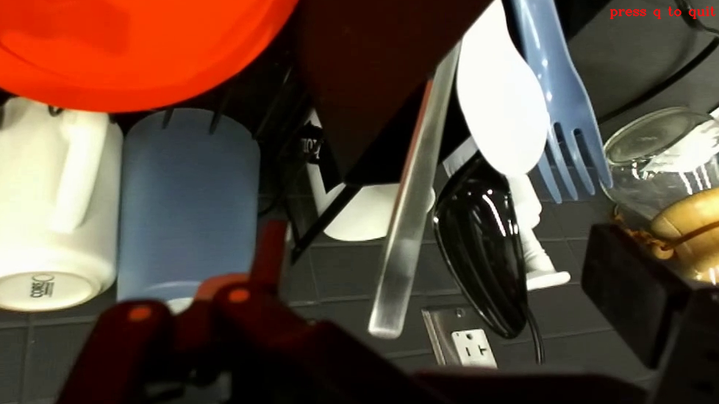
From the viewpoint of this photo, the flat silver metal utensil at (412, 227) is 18.2 centimetres away.
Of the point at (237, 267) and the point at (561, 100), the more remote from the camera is the point at (237, 267).
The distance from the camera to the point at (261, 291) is 11.7 centimetres.
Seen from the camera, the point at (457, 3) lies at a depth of 17.3 centimetres.
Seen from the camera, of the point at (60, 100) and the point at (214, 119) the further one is the point at (214, 119).
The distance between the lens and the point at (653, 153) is 64.1 centimetres.
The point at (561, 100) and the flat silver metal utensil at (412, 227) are 8.0 centimetres apart.
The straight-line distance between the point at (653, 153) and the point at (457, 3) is 56.3 centimetres.
